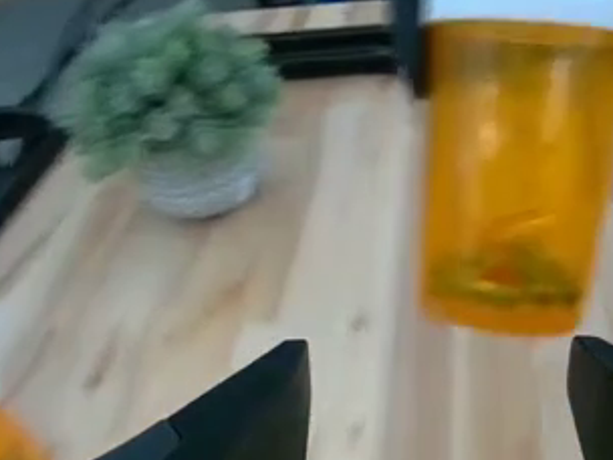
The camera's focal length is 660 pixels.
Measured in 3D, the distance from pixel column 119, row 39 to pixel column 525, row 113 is 38 cm.
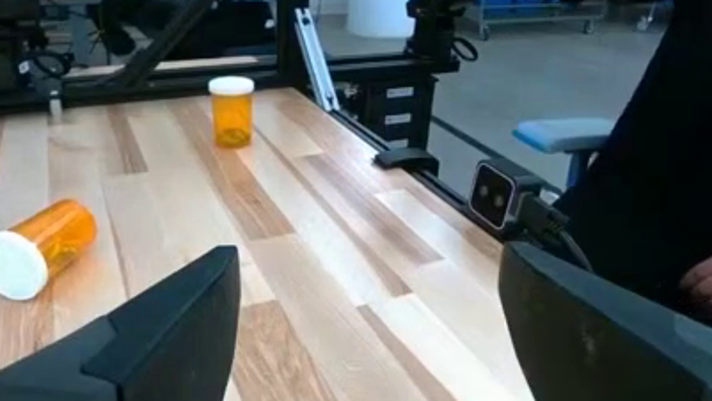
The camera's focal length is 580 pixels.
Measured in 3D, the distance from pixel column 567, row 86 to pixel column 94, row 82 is 374 cm.
